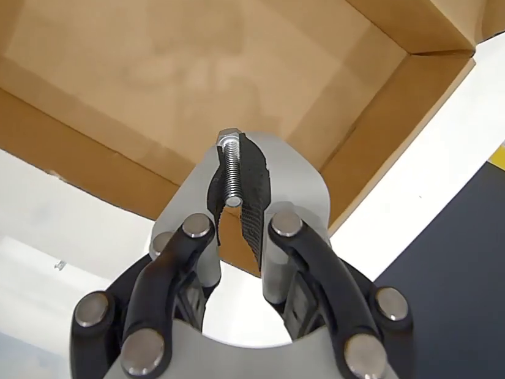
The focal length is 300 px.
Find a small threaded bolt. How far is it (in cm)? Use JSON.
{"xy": [227, 138], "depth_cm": 12.8}
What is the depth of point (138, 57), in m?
0.226
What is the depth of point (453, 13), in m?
0.166
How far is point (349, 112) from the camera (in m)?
0.248
